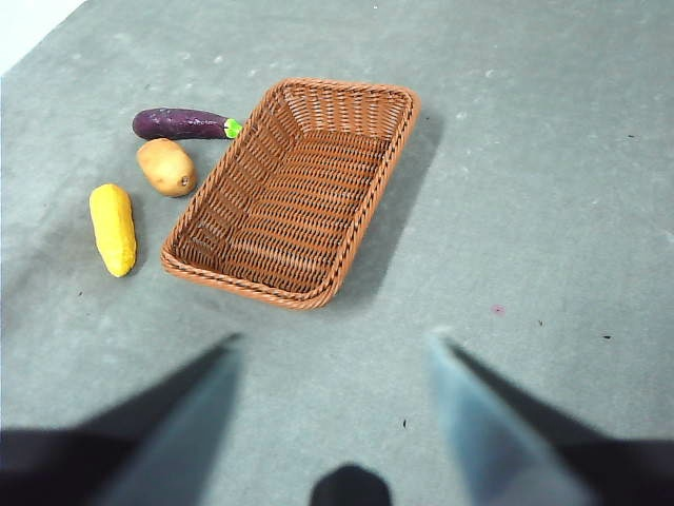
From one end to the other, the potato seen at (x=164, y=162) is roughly 8.3 cm.
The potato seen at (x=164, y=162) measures 5.3 cm across.
